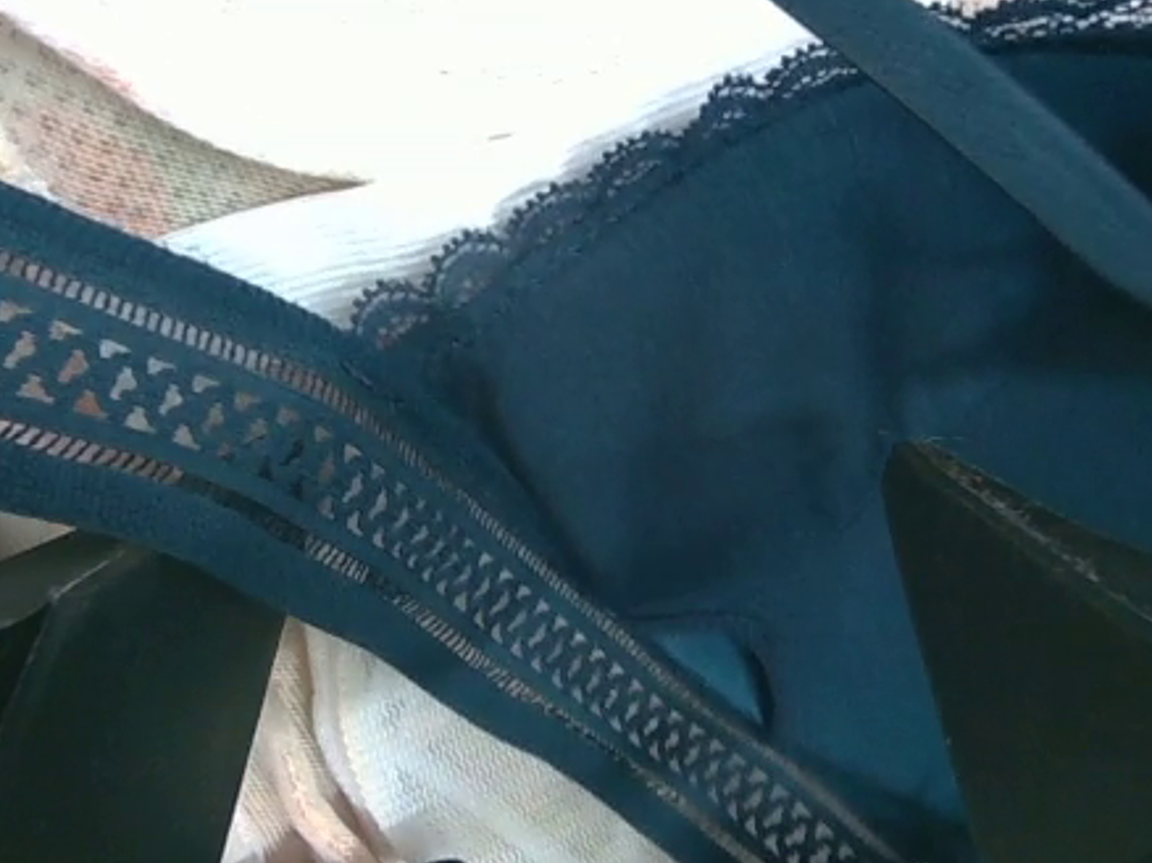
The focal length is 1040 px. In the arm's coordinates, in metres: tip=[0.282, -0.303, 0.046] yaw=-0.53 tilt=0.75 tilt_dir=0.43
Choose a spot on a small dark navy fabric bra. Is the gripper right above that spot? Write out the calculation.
Small dark navy fabric bra: pixel (750, 317)
Where the gripper would land: (595, 463)
Error right in the image ~ 0.021 m
Error up in the image ~ 0.022 m
Image right, in the arm's axes = (cos(yaw), sin(yaw)) = (cos(-0.53), sin(-0.53)) = (0.863, -0.506)
Image up, in the arm's axes = (-sin(yaw), cos(yaw)) = (0.506, 0.863)
Move = error right * image right + error up * image up = 0.021 * (0.863, -0.506) + 0.022 * (0.506, 0.863) = (0.029, 0.008) m
New position = tip + move = (0.282, -0.303) + (0.029, 0.008) = (0.311, -0.295) m
Distance to move = sqrt(0.029**2 + 0.008**2) = 0.030 m
Lined up (within 0.02 m)? 0.030 >= 0.02, so no
